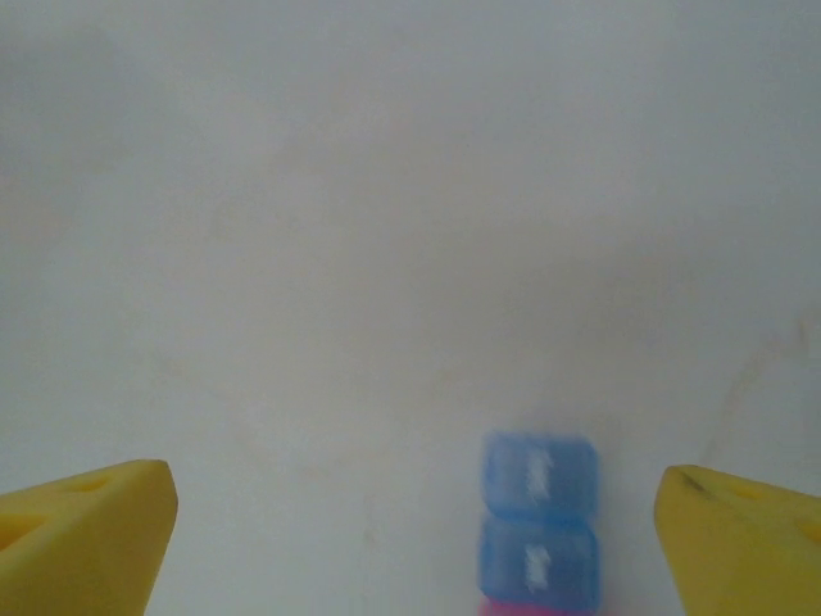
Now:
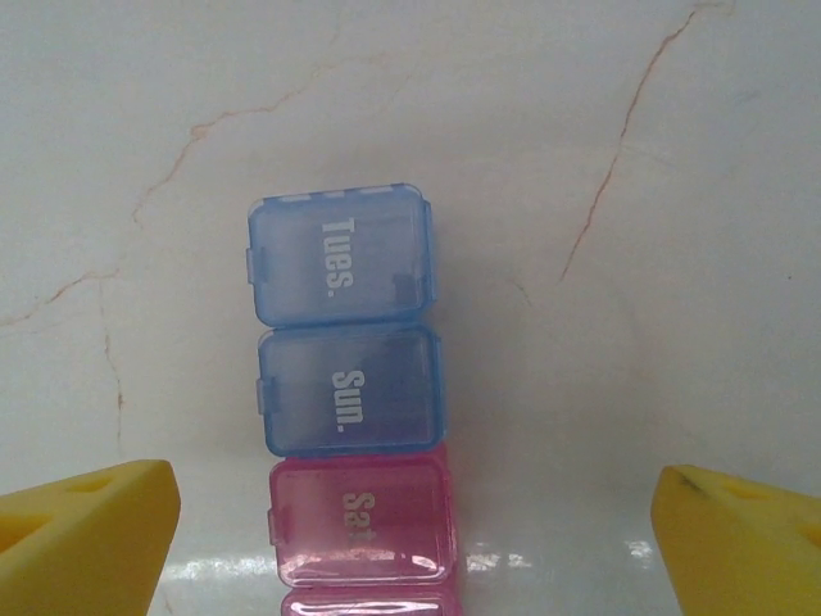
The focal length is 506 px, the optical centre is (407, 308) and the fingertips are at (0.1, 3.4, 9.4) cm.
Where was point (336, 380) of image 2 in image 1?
[527, 549]
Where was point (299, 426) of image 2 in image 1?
[501, 576]
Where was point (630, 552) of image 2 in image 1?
out of view
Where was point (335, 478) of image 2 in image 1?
out of view
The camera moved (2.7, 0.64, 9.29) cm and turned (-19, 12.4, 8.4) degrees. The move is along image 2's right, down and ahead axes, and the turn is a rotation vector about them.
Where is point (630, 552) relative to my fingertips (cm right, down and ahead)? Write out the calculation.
In image 1: out of view, so can't triangulate
Estimated depth ≈ 12.3 cm
Right of the camera = (x - centre x) × depth / focal length = (630 - 407) × 12.3 / 506 = 5.4 cm
Down from the camera = (y - centre y) × depth / focal length = (552 - 308) × 12.3 / 506 = 5.9 cm
Offset = (right, down, depth) - fingertips = (5.4, 5.9, 12.3) - (0.1, 3.4, 9.4) = (5.3, 2.5, 2.9) cm
Between the fingers? no
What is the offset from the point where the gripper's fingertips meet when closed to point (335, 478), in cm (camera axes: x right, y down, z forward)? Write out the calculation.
In image 1: out of view, so can't triangulate
Estimated depth ≈ 10.6 cm
Right of the camera = (x - centre x) × depth / focal length = (335 - 407) × 10.6 / 506 = -1.5 cm
Down from the camera = (y - centre y) × depth / focal length = (478 - 308) × 10.6 / 506 = 3.6 cm
Offset = (right, down, depth) - fingertips = (-1.5, 3.6, 10.6) - (0.1, 3.4, 9.4) = (-1.6, 0.2, 1.2) cm
Between the fingers? maybe
